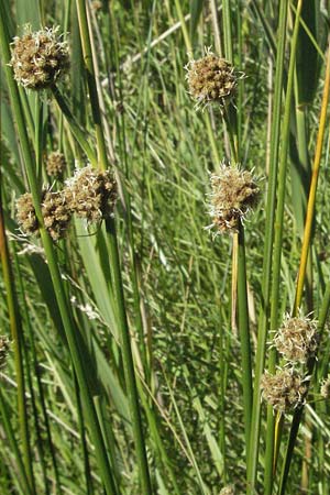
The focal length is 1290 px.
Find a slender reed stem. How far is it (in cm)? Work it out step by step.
Pixel: (244, 337)
Opposite edges: (240, 224), (246, 455)
Apparent size = sqrt((246 - 240)^2 + (455 - 224)^2) = 231 px
Actual size ≈ 3.9 cm
Depth = focal length * actual size / apparent size = 1290 * 3.9 / 231 = 21.8 cm
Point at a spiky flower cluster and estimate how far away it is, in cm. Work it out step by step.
Pixel: (70, 201)
Opposite edges: (19, 223), (116, 185)
Apparent size = sqrt((116 - 19)^2 + (223 - 185)^2) = 104 px
Actual size ≈ 1.7 cm
Depth = focal length * actual size / apparent size = 1290 * 1.7 / 104 = 21.1 cm
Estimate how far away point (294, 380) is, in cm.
21.7
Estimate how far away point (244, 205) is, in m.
0.205
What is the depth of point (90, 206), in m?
0.204
